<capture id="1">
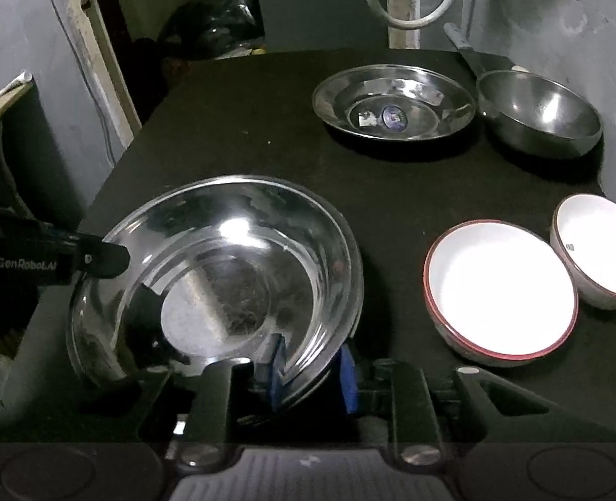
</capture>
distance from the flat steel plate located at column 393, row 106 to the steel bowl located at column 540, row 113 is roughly 15.4 centimeters
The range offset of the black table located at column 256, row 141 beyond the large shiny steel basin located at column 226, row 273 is 13.4 centimeters.
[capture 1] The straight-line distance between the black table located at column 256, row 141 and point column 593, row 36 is 35.3 centimeters.
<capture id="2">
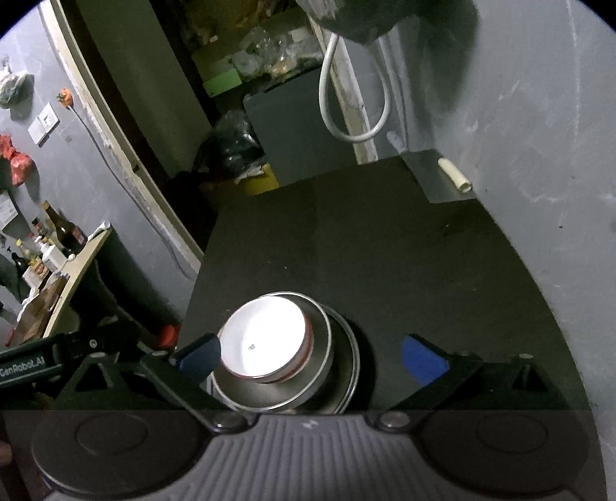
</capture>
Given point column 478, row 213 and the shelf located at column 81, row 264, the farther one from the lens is the shelf located at column 81, row 264.
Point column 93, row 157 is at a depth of 70.8 centimeters.
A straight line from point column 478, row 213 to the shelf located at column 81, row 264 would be 117.7 centimeters long.
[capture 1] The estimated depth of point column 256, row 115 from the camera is 38.8 centimeters.
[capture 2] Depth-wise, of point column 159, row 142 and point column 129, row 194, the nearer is point column 129, row 194.
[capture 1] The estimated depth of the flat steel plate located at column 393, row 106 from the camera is 36.9 centimeters.
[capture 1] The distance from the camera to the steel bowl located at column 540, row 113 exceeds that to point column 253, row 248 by 7.2 centimeters.
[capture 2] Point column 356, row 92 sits 67.0 centimeters from the camera.
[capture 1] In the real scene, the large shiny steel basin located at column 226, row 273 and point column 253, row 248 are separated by 2.3 centimeters, point to point.
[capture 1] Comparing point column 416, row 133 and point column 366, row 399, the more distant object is point column 416, row 133.
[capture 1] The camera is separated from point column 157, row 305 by 20.9 centimeters.
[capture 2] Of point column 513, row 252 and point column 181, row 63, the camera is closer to point column 513, row 252.
